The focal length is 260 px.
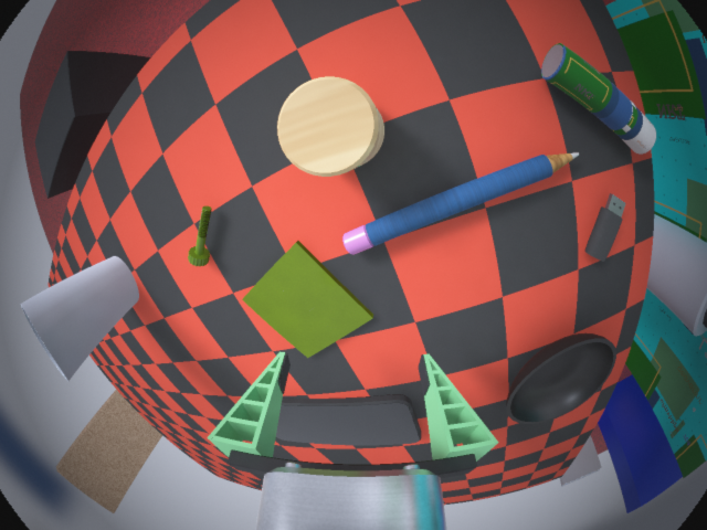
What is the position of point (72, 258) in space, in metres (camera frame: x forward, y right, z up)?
(0.208, -0.387, 0.008)

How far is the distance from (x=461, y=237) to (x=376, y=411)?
145 millimetres

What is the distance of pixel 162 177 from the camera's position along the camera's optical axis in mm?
133

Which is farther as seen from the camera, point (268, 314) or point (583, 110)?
point (268, 314)

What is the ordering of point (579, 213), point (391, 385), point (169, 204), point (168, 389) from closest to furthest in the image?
point (579, 213)
point (169, 204)
point (391, 385)
point (168, 389)

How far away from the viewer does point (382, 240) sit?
0.385ft

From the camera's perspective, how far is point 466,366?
15.6cm

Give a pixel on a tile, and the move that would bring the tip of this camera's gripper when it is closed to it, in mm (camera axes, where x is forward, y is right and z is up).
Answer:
(306,301), offset (36, -28, 23)

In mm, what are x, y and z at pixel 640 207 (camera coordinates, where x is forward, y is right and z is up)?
(86, 175, 35)

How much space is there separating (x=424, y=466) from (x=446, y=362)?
9.9 centimetres

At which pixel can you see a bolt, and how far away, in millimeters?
[199,252], 140 millimeters

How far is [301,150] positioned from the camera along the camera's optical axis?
0.265ft

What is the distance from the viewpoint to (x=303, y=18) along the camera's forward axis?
0.083 m

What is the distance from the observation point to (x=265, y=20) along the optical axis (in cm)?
8.5

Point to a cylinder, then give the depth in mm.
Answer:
(329, 127), 76 mm

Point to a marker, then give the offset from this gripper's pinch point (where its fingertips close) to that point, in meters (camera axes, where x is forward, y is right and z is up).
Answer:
[454, 201], offset (-0.010, 0.043, 0.071)

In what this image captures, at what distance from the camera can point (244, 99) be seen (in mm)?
106

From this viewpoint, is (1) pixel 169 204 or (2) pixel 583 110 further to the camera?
(1) pixel 169 204

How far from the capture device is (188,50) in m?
0.094

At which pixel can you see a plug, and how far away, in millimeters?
(605, 229), 92 millimeters

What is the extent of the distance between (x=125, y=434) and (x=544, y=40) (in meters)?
2.197

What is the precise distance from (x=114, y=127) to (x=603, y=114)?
307mm

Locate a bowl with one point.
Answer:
(560, 378)
